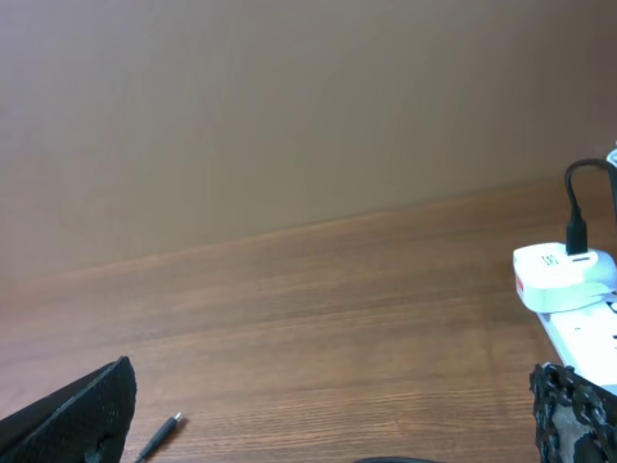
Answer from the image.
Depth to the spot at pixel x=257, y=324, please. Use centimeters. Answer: That's 44.9cm.
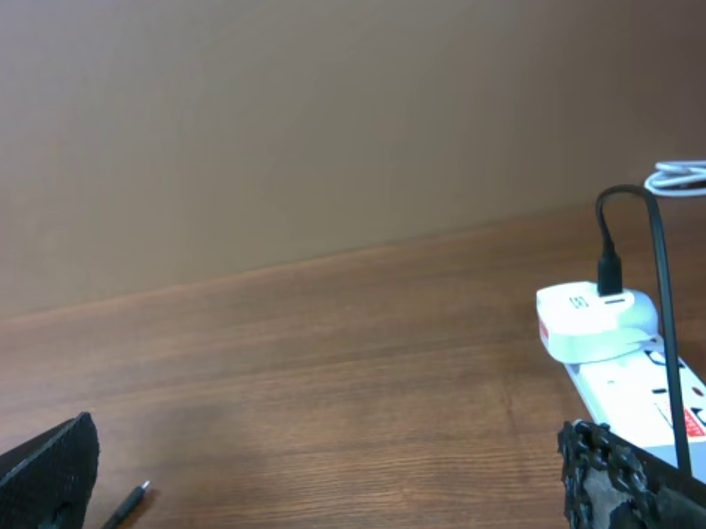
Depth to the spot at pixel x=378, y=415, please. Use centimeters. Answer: That's 36.1cm.
